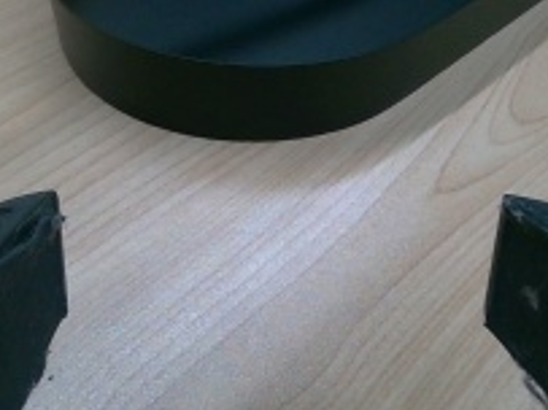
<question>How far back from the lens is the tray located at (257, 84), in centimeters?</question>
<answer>17.4 centimeters</answer>
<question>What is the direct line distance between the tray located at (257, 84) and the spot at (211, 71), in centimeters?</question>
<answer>1.4 centimeters</answer>
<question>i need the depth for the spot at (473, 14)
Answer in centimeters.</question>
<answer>21.0 centimeters</answer>
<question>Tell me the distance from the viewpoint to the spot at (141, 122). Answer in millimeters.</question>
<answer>194 millimeters</answer>
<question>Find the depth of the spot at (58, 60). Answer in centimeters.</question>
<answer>21.2 centimeters</answer>
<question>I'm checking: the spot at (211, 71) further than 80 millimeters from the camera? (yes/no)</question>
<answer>yes</answer>
